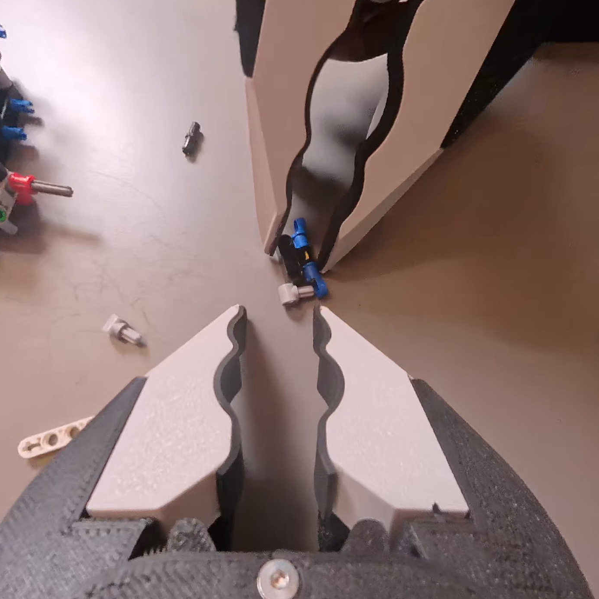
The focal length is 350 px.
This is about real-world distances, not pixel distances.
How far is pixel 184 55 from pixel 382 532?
0.236 metres

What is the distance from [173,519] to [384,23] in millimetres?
179

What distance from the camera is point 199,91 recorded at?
19.6 centimetres

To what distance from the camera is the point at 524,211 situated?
0.193 meters

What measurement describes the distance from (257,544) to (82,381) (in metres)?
0.096

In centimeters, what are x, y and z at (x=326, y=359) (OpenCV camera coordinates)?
(0.8, 1.9, 10.3)

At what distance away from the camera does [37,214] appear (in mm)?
160

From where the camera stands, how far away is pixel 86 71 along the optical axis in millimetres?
191

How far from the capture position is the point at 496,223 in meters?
0.189

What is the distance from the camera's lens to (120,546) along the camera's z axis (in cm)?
5.1

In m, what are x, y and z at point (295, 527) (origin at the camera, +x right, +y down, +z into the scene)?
(-0.002, 0.090, 0.126)

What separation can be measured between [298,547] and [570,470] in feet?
0.396

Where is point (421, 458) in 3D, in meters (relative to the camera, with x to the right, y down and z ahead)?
(0.025, 0.034, 0.070)

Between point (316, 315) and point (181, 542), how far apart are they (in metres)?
0.086

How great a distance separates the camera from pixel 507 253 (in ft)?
0.602

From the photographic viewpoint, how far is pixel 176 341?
0.483 ft

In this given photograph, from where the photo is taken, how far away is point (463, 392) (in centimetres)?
15.5

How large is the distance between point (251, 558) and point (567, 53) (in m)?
0.309
